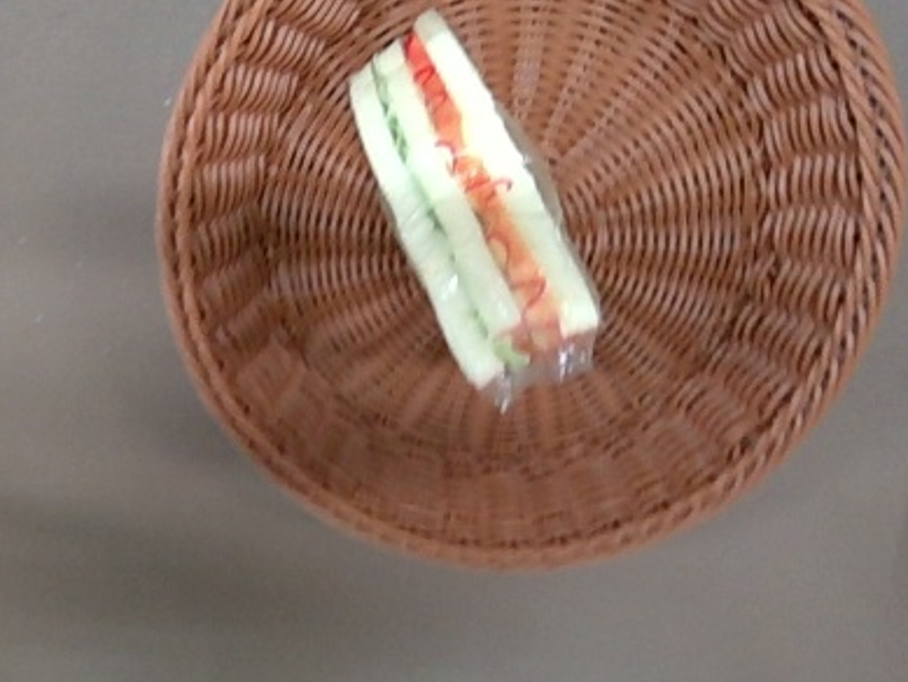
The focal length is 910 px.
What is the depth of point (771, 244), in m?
0.39
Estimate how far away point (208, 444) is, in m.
0.47
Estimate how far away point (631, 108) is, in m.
0.37
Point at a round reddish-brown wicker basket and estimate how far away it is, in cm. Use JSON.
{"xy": [274, 405], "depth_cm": 41.8}
